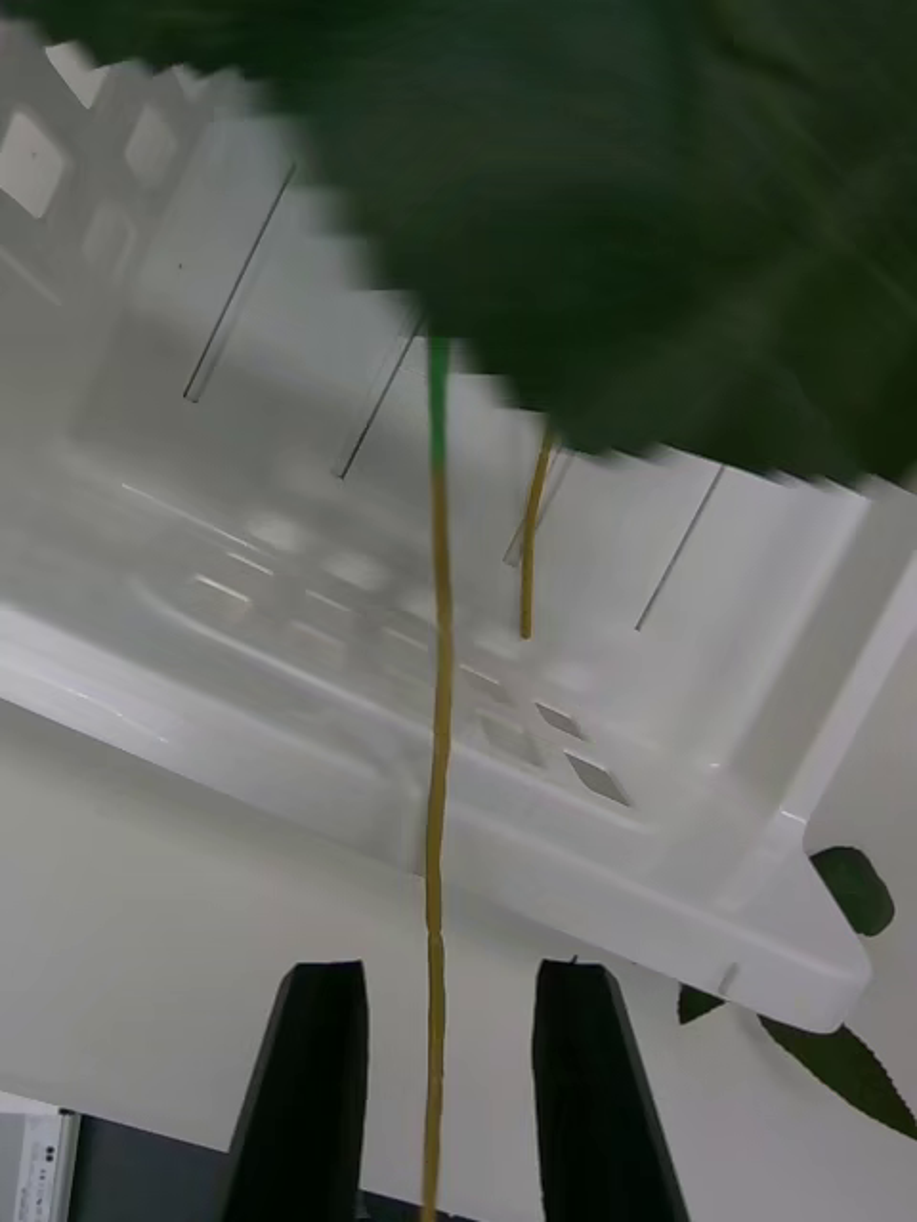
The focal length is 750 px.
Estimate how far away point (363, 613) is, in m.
0.220
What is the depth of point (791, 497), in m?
0.251
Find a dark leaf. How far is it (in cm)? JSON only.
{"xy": [845, 1062], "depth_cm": 25.2}
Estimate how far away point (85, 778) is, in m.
0.242
